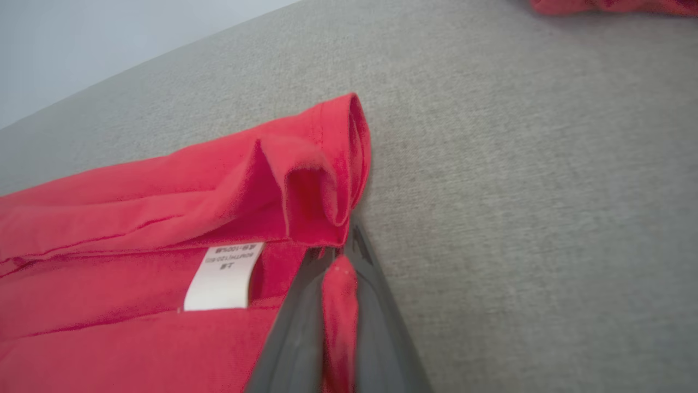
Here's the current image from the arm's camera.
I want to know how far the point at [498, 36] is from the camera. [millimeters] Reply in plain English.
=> The distance from the camera to the point at [498, 36] is 145 millimeters.
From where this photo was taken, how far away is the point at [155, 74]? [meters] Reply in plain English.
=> The depth of the point at [155, 74] is 0.261 meters.
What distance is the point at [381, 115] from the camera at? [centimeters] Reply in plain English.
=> Seen from the camera, the point at [381, 115] lies at a depth of 13.4 centimeters.
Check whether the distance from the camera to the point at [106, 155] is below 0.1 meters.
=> no
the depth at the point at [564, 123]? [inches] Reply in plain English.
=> The distance between the lens and the point at [564, 123] is 4.3 inches.
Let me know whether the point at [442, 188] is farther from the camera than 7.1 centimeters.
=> yes
